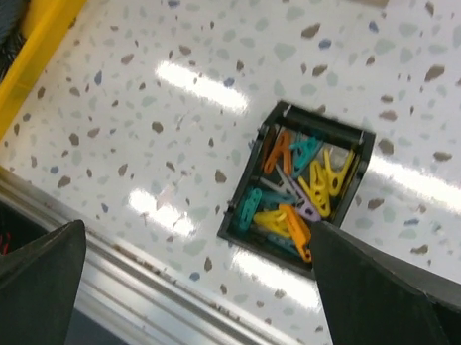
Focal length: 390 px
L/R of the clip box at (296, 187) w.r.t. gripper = right
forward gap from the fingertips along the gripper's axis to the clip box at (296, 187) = 22.4 cm
